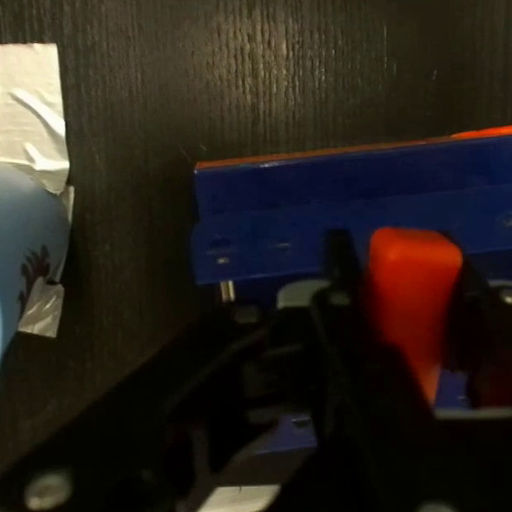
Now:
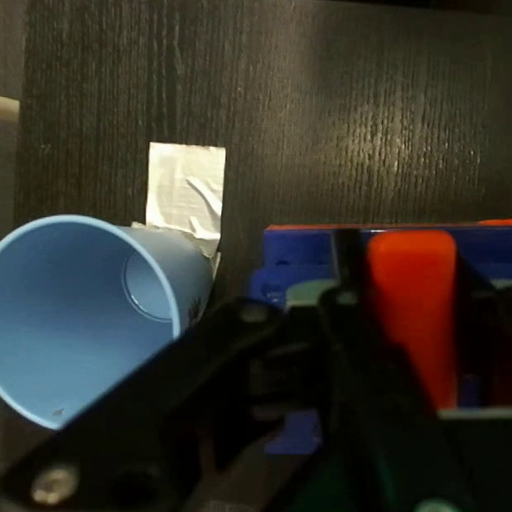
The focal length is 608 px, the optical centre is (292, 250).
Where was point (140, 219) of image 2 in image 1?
out of view
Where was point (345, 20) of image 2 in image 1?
out of view
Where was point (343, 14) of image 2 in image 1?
out of view
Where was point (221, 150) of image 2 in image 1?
[51, 47]
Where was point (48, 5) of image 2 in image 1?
out of view
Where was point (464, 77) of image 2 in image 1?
out of view
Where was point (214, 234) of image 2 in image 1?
[61, 163]
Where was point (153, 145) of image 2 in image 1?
out of view
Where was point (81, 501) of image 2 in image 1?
on the gripper
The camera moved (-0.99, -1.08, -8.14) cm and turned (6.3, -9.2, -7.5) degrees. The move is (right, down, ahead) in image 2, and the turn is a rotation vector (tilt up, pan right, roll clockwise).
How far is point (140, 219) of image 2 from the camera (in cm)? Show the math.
Match in image 1: out of view, so can't triangulate
Estimated depth ≈ 42.3 cm
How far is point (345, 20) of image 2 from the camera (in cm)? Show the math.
Match in image 1: out of view, so can't triangulate
Estimated depth ≈ 39.3 cm
